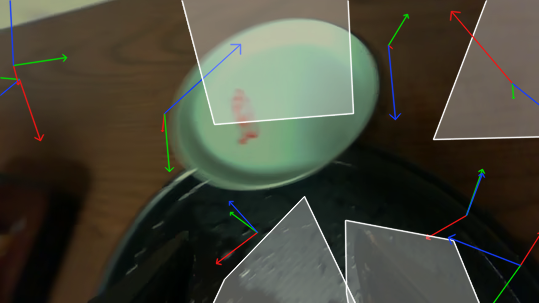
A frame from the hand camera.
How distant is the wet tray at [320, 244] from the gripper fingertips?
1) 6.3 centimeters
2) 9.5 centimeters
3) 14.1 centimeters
3
